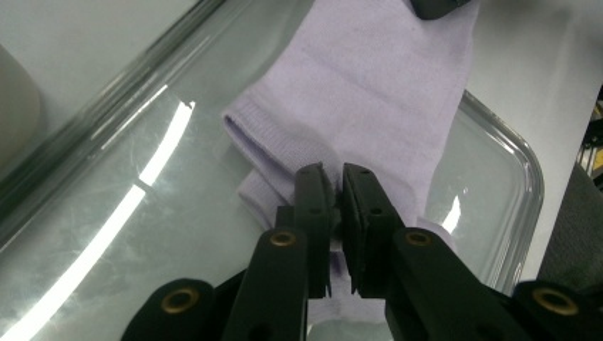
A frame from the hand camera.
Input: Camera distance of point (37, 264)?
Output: 0.105 m
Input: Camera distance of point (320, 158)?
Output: 0.127 m
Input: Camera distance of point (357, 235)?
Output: 0.078 m
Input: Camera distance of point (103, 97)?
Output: 0.122 m
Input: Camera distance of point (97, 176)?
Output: 0.116 m
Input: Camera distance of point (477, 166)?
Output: 0.168 m
